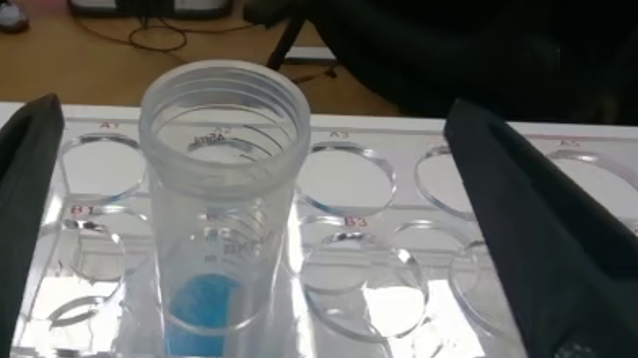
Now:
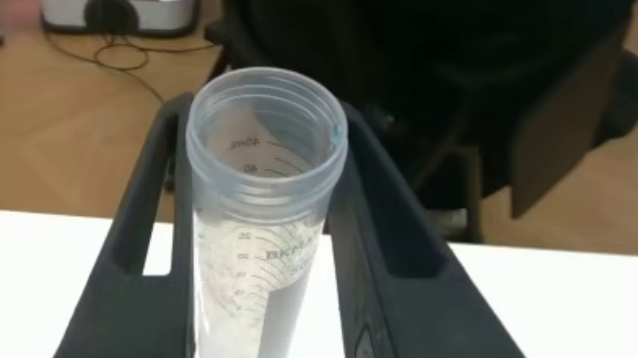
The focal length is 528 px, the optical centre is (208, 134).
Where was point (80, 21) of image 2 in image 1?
[112, 3]
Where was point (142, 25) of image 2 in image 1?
[178, 5]
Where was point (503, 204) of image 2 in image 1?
hidden
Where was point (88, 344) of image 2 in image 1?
on the gripper
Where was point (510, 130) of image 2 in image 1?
out of view
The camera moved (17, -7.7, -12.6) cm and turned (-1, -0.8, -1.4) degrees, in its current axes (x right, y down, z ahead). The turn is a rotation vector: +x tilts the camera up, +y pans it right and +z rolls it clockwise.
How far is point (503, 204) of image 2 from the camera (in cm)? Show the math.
In image 1: hidden, so can't triangulate
Depth ≈ 134.5 cm
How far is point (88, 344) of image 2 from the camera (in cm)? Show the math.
In image 1: it moves with the camera, so can't triangulate
Depth ≈ 7.5 cm
